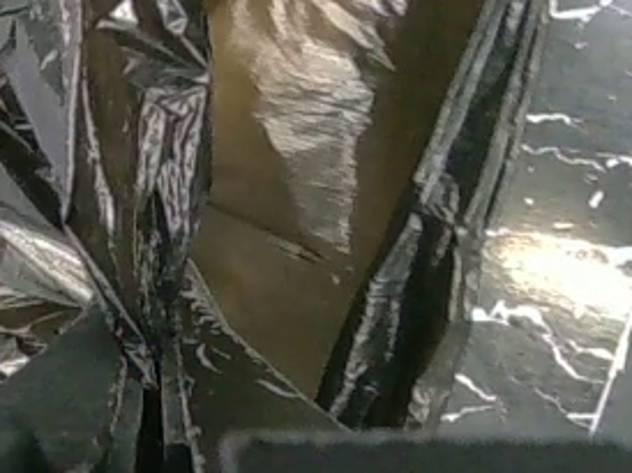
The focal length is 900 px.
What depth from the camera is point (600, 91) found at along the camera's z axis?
0.390m

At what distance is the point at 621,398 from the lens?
1.357ft

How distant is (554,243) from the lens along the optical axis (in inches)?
16.06

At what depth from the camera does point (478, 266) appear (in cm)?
41.6

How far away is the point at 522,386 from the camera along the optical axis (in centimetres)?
42.4

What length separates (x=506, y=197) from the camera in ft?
1.341

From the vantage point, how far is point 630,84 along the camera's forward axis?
1.268ft

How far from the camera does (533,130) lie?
401 millimetres

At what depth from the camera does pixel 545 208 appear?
16.00 inches
